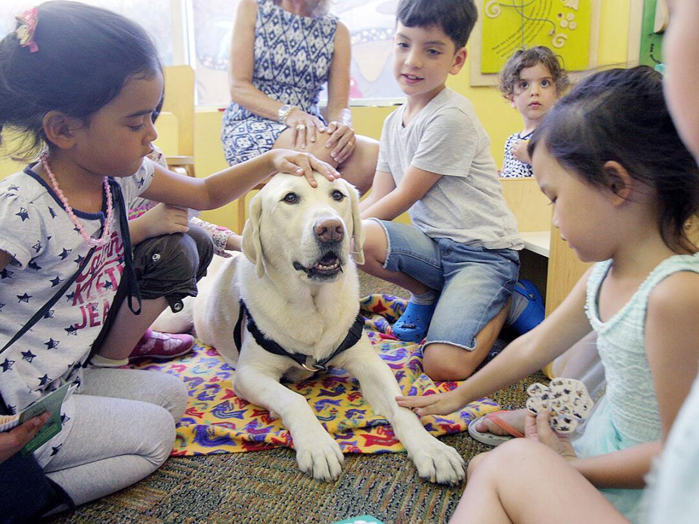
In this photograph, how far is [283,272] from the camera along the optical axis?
135 centimetres

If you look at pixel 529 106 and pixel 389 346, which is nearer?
pixel 389 346

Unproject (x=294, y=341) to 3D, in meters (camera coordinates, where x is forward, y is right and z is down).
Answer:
(1.37, -0.14, 0.20)

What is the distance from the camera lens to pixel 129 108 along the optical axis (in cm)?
81

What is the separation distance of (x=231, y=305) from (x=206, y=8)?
38.7 inches

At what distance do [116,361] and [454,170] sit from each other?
45.2 inches

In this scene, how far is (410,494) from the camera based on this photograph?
1005 millimetres

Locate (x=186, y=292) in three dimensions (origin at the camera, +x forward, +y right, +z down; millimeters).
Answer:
(1471, -440, 81)

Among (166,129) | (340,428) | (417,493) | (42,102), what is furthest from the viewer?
(166,129)

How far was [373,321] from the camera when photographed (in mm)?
2035

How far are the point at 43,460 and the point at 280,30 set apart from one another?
5.89 feet

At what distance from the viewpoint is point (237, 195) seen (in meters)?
1.33

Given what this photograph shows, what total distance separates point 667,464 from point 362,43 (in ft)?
11.3

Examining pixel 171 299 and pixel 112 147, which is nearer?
pixel 112 147

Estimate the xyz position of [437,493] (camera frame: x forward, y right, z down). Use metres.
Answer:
(1.00, 0.16, 0.42)

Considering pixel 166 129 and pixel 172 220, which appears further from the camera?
pixel 166 129

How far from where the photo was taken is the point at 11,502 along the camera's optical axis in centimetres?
68

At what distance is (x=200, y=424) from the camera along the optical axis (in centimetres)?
130

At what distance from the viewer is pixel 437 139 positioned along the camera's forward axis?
1723 mm

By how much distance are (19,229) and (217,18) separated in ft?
1.52

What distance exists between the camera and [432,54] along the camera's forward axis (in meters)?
1.70

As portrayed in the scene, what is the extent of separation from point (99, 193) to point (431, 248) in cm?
106

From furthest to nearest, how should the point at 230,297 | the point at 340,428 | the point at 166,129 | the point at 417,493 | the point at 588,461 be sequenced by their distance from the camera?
the point at 166,129 > the point at 230,297 > the point at 340,428 > the point at 417,493 > the point at 588,461
